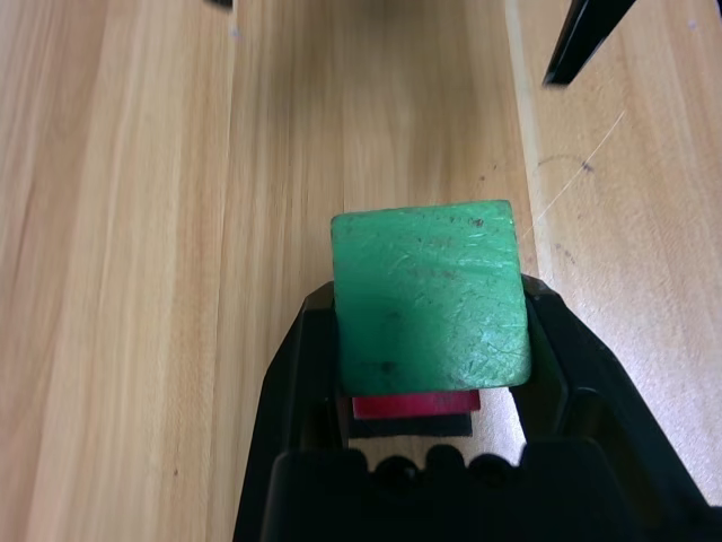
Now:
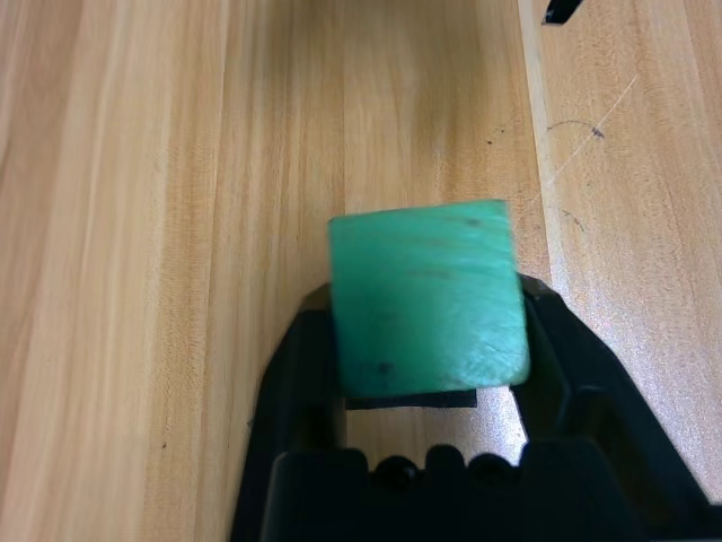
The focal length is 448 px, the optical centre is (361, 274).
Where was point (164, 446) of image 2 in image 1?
[175, 473]
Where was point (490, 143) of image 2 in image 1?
[483, 179]
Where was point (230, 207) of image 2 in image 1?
[237, 243]
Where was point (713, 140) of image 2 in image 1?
[700, 173]
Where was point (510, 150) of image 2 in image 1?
[502, 185]
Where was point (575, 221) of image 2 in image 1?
[566, 254]
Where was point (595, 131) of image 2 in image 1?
[584, 165]
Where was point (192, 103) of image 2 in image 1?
[201, 144]
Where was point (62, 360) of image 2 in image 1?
[81, 390]
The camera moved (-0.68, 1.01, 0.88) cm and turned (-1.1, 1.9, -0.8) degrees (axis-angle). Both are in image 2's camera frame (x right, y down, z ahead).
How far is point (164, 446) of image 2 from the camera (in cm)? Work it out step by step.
Same point in image 1: (175, 473)
Lens distortion: small
Corrected for the turn = (175, 473) rotated by (1.1, -1.9, 0.8) degrees = (156, 463)
Shift in y = 463 - 446 = 17 px
Pixels from centre = 463 - 274 = 189 px
Depth = (focal length * move down - pixels from centre * move ahead) / shift = (448 * 1.01 - 189 * 0.88) / 17 = (452.48 - 166.32) / 17 = 286.16 / 17 = 16.8 cm
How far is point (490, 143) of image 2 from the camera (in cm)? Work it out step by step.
Same point in image 1: (483, 179)
Lens distortion: small
Corrected for the turn = (483, 179) rotated by (1.1, -1.9, 0.8) degrees = (469, 172)
Shift in y = 172 - 143 = 29 px
Pixels from centre = 172 - 274 = -102 px
Depth = (focal length * move down - pixels from centre * move ahead) / shift = (448 * 1.01 - (-102) * 0.88) / 29 = (452.48 - (-89.76)) / 29 = 542.24 / 29 = 18.7 cm
